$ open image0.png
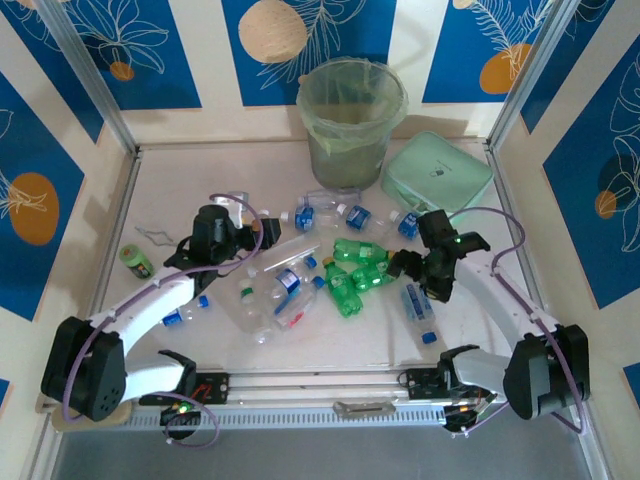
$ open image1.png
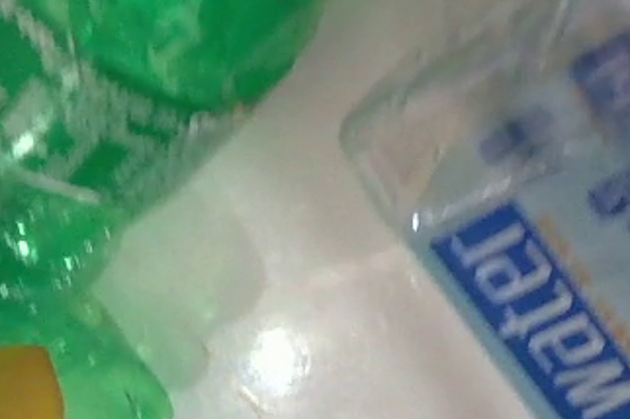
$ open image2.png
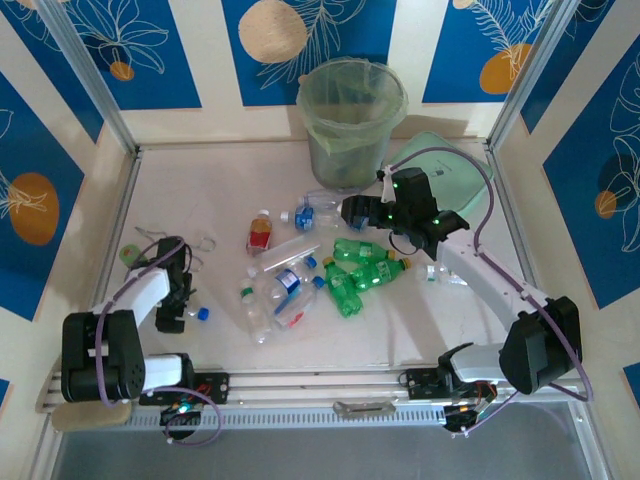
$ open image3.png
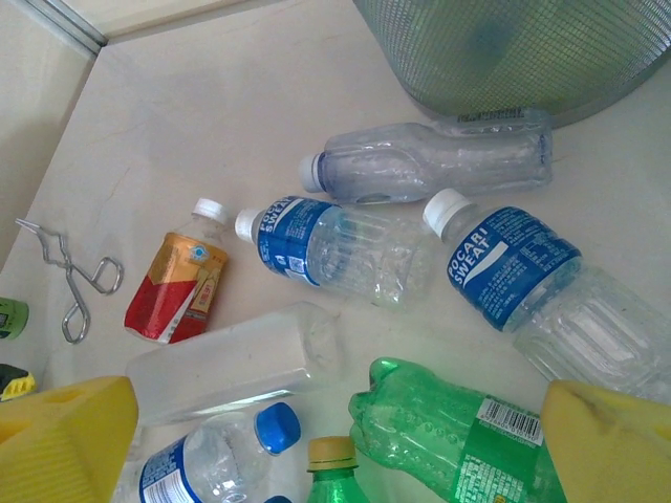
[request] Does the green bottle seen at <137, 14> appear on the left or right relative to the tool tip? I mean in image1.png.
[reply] left
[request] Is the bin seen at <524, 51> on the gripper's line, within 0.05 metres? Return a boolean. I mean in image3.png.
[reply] false
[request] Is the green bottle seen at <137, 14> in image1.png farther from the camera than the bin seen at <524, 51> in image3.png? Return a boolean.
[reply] false
